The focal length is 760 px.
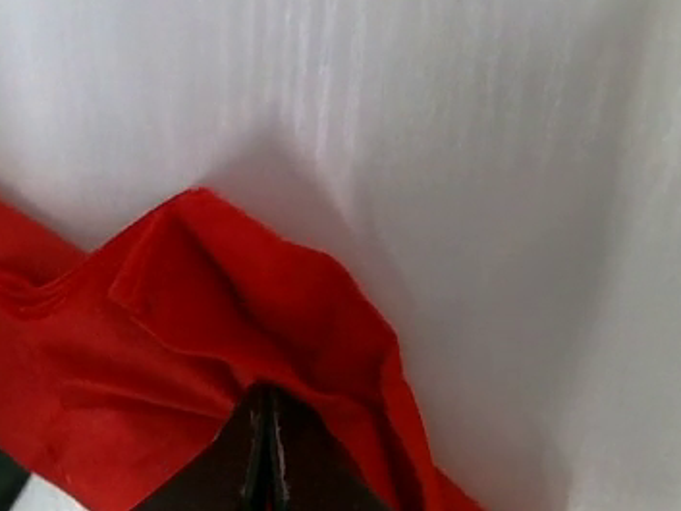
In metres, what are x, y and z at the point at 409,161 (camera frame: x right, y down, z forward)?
(0.010, -0.014, 0.119)

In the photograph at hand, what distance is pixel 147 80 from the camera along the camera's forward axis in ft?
0.431

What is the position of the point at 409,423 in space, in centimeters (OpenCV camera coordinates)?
(1.2, 2.9, 12.9)

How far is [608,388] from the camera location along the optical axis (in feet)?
0.395

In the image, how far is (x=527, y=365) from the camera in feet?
0.408

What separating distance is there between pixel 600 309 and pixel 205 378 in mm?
70

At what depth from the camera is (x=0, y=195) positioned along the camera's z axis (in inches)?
6.14

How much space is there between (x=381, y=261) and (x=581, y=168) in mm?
35

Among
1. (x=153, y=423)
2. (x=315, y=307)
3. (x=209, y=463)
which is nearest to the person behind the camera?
(x=209, y=463)

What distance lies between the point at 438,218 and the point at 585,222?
0.85 inches

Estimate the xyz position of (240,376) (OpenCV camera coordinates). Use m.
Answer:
(-0.019, 0.022, 0.137)

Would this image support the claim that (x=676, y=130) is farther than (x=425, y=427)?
No

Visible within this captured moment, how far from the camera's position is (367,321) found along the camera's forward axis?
0.422ft

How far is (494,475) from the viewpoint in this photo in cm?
13.5

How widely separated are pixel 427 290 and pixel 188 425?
0.187 ft

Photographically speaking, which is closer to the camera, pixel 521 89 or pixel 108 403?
pixel 521 89

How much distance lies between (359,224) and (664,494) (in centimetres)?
6.6

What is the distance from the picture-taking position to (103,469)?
0.502 feet

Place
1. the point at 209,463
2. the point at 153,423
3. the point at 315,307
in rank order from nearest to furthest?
1. the point at 209,463
2. the point at 315,307
3. the point at 153,423

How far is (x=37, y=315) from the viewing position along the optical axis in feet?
0.480

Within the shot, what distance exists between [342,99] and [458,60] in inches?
0.74

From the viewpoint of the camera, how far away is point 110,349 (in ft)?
0.471

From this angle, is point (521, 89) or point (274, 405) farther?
point (274, 405)
